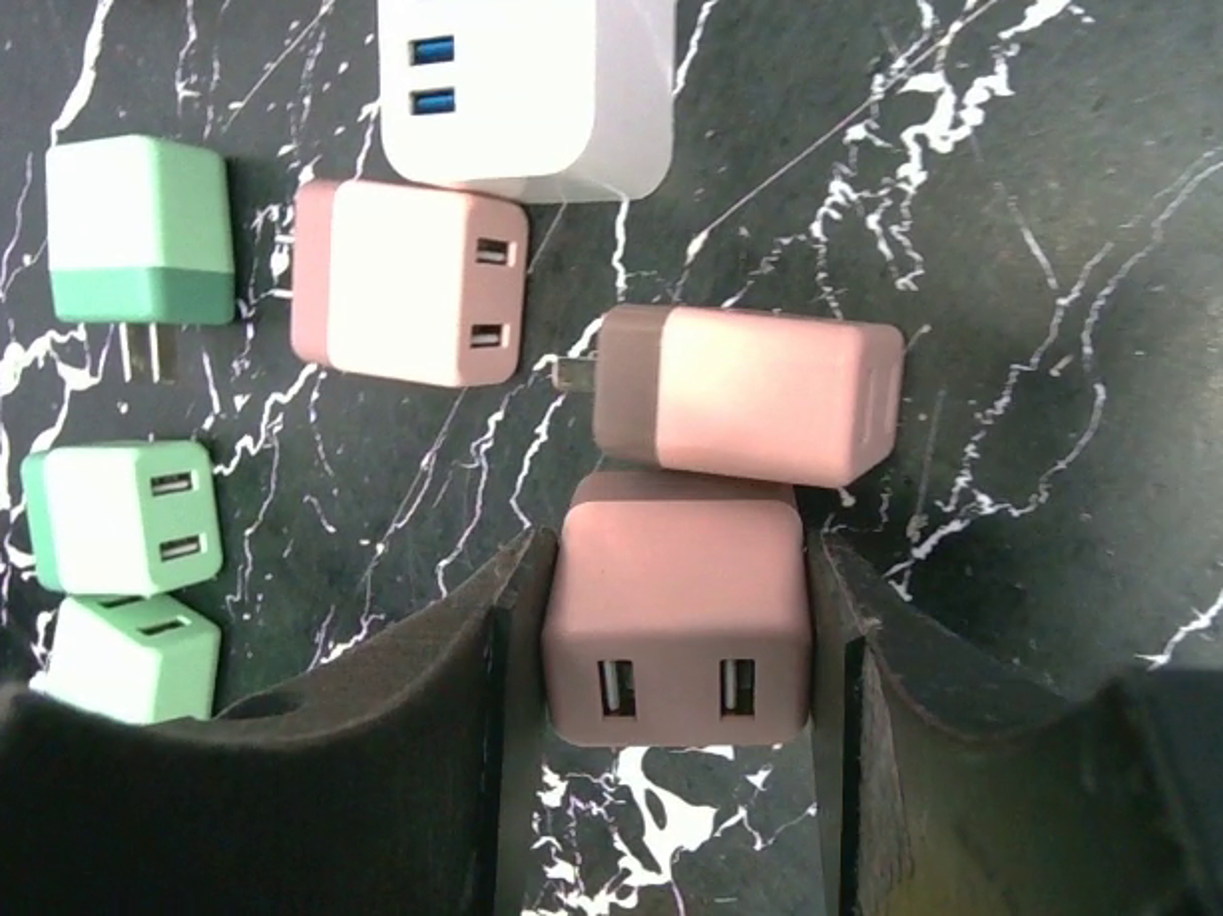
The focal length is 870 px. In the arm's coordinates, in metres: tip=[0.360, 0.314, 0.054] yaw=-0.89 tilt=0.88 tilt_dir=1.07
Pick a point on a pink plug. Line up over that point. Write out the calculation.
Pink plug: at (682, 638)
Spot straight below the gripper: (685, 549)
Offset right in the picture ~ 0.014 m
Offset up in the picture ~ -0.007 m
Picture right, in the arm's axes = (cos(yaw), sin(yaw)) = (cos(-0.89), sin(-0.89)) = (0.629, -0.777)
Picture up, in the arm's axes = (-sin(yaw), cos(yaw)) = (0.777, 0.629)
Move = offset right * picture right + offset up * picture up = 0.014 * (0.629, -0.777) + (-0.007) * (0.777, 0.629) = (0.003, -0.015) m
Goal = tip + move = (0.360, 0.314) + (0.003, -0.015) = (0.363, 0.299) m
Distance to move = sqrt(0.003**2 + (-0.015)**2) = 0.015 m
Already lined up (within 0.02 m)? 0.015 < 0.02, so yes
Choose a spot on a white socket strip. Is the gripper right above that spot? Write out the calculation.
White socket strip: at (522, 70)
Spot straight below the gripper: (685, 549)
Offset right in the picture ~ -0.032 m
Offset up in the picture ~ 0.085 m
Picture right, in the arm's axes = (cos(yaw), sin(yaw)) = (cos(-0.89), sin(-0.89)) = (0.629, -0.777)
Picture up, in the arm's axes = (-sin(yaw), cos(yaw)) = (0.777, 0.629)
Move = offset right * picture right + offset up * picture up = -0.032 * (0.629, -0.777) + 0.085 * (0.777, 0.629) = (0.046, 0.078) m
Goal = tip + move = (0.360, 0.314) + (0.046, 0.078) = (0.406, 0.392) m
Distance to move = sqrt(0.046**2 + 0.078**2) = 0.091 m
Lined up (within 0.02 m)? 0.091 >= 0.02, so no
